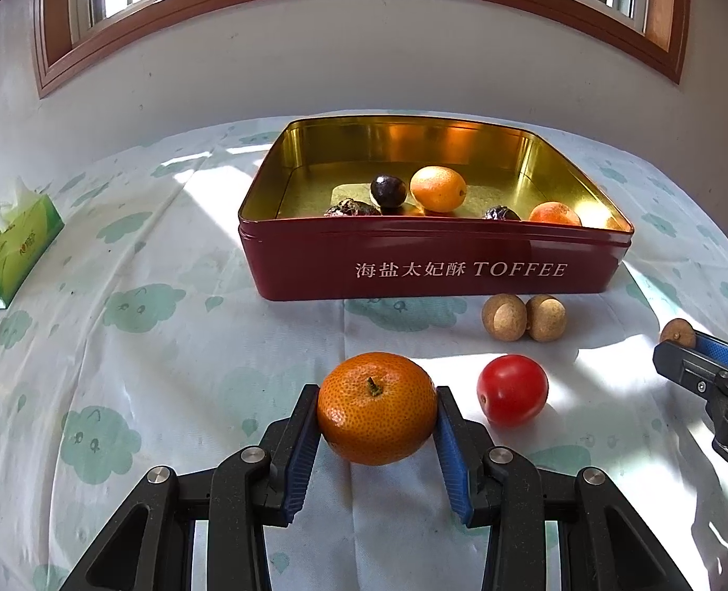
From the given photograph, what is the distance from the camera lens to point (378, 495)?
0.351ft

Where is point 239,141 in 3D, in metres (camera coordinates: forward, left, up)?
(0.367, 0.163, 0.203)

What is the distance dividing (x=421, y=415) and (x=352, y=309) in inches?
3.36

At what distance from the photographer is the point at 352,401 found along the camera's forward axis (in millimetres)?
96

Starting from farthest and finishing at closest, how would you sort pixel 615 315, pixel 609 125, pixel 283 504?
pixel 609 125
pixel 615 315
pixel 283 504

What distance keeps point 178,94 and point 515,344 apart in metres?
0.70

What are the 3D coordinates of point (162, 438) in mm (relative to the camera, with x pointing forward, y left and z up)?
(118, 95, -65)

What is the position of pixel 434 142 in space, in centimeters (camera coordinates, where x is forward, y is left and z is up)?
(28.0, -6.6, 14.7)

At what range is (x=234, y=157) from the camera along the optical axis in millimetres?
328

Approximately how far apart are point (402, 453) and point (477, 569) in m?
0.06

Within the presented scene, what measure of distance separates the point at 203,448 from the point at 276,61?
60.2 centimetres

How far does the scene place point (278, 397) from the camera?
137 mm

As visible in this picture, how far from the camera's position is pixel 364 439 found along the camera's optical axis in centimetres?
9.1

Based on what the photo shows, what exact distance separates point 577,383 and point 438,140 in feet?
0.80

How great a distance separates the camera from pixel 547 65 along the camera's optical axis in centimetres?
43.6

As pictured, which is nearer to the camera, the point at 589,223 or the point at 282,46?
the point at 589,223

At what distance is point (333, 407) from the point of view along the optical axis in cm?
9.7

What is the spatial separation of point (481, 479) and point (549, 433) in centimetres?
8.0

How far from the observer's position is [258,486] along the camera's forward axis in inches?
2.58

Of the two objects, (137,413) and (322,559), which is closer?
(322,559)

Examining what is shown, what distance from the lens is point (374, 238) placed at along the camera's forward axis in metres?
0.15

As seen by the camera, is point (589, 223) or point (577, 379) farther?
point (589, 223)

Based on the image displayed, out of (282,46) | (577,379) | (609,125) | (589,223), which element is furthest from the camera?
(609,125)
